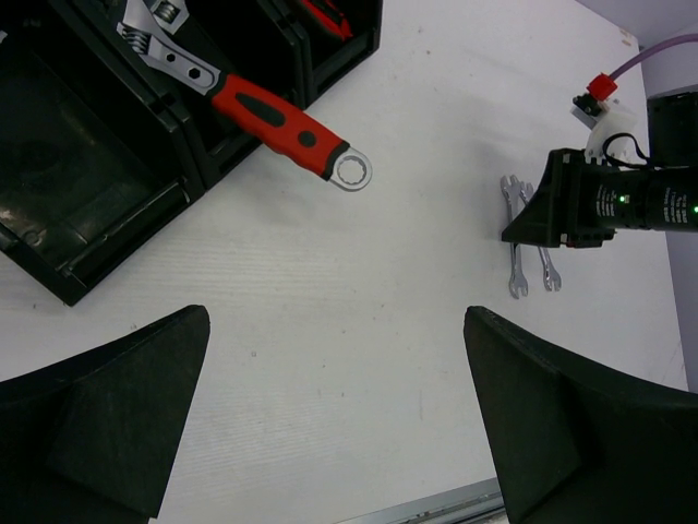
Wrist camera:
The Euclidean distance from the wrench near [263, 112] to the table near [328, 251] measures 5 in.
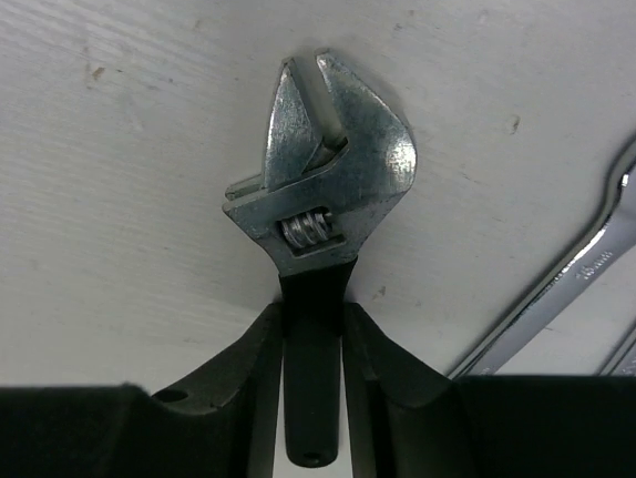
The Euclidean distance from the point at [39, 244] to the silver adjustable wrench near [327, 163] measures 4 in.
